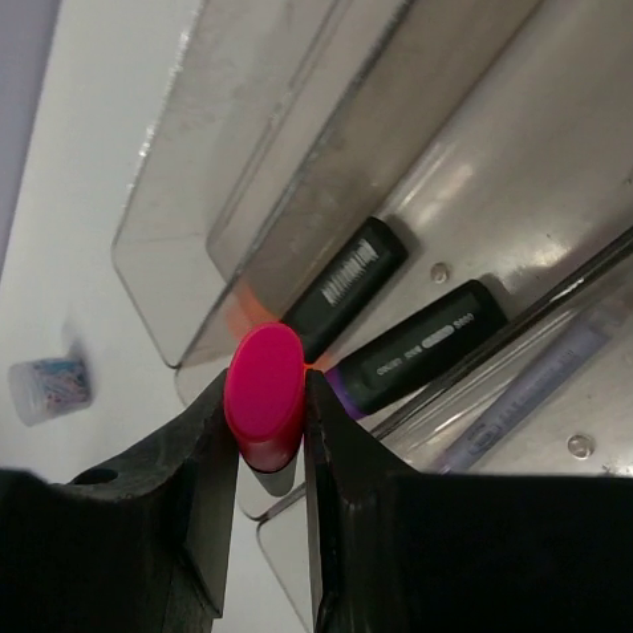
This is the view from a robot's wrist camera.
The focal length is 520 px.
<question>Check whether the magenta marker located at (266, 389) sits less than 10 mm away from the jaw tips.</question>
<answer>no</answer>
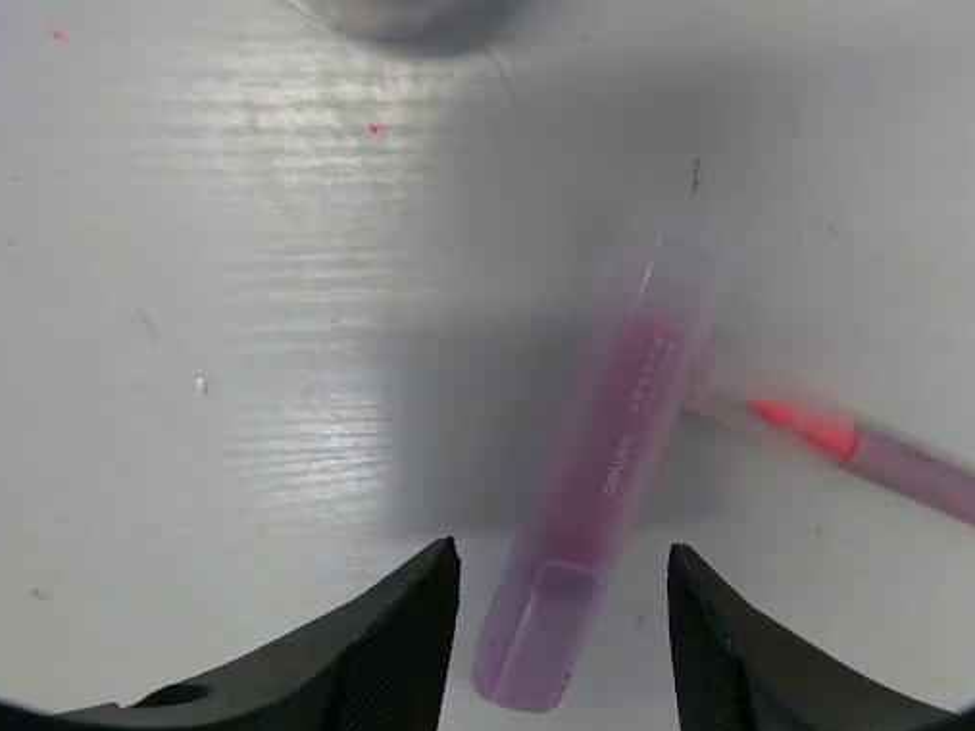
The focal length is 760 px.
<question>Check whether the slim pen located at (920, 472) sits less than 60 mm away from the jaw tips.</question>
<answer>no</answer>
